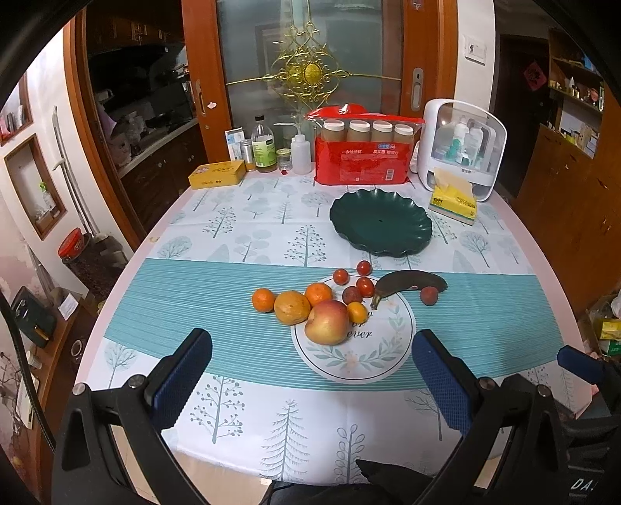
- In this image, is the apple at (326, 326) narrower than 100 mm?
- Yes.
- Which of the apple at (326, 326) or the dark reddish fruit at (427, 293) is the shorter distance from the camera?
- The apple.
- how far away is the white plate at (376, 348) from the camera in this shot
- About 339 mm.
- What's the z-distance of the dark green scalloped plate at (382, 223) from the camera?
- About 536 mm.
